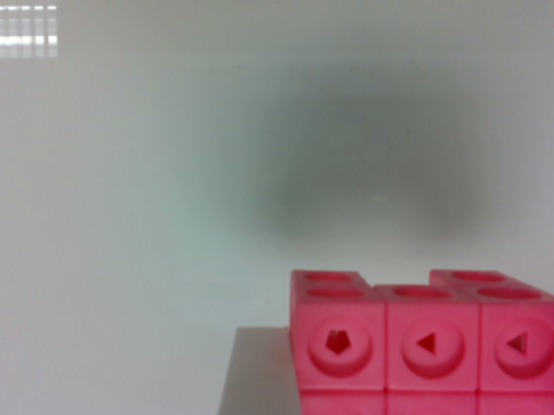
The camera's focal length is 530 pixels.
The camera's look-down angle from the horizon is 86°.
